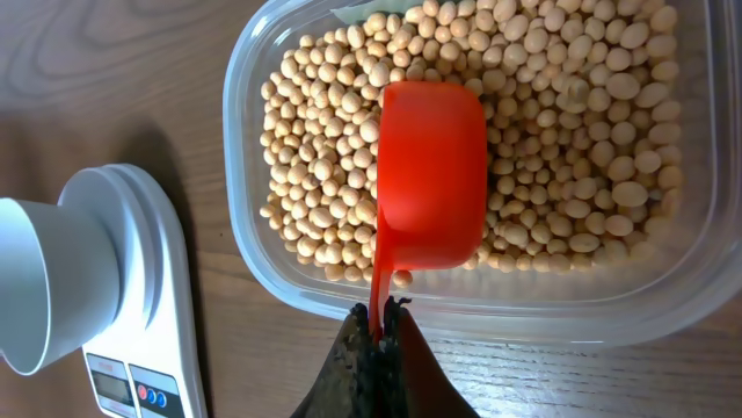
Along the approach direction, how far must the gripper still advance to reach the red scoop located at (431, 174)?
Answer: 2.6 centimetres
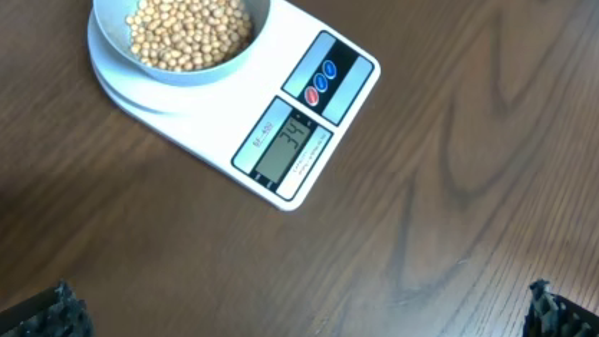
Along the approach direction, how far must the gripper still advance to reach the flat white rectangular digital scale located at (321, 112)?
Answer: 28.3 centimetres
